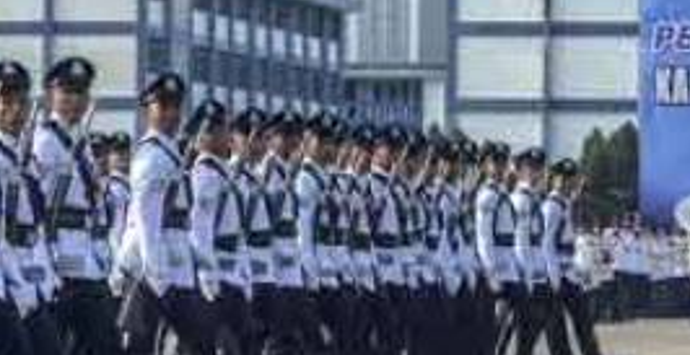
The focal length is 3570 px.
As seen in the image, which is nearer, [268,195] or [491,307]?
[268,195]

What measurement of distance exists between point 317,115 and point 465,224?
2.81m

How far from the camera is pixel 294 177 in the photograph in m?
22.2

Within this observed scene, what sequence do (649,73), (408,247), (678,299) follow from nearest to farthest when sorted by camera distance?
1. (408,247)
2. (649,73)
3. (678,299)

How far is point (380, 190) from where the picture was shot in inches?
955

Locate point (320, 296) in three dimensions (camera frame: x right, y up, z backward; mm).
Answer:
(-155, -754, -22556)

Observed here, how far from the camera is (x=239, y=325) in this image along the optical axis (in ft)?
66.0

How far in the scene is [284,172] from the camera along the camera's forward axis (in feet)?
72.0

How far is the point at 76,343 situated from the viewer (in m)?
18.9

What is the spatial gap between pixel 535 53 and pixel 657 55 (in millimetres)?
11095

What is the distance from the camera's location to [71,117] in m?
18.0

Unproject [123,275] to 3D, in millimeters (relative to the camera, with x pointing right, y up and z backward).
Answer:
(-1194, -531, -19278)

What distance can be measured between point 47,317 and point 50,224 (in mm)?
904

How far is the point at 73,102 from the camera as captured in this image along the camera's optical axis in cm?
1801

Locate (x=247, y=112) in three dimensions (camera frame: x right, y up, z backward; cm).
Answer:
(-59, 40, -2185)

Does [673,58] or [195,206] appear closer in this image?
[195,206]

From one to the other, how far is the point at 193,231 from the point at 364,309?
4.02 m

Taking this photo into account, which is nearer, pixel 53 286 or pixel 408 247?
pixel 53 286

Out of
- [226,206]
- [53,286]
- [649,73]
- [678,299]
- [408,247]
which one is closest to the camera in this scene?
[53,286]

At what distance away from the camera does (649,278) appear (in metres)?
54.1

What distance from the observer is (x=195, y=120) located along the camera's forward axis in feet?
67.8

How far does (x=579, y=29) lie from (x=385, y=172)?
3425cm

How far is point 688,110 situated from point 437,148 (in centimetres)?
2037
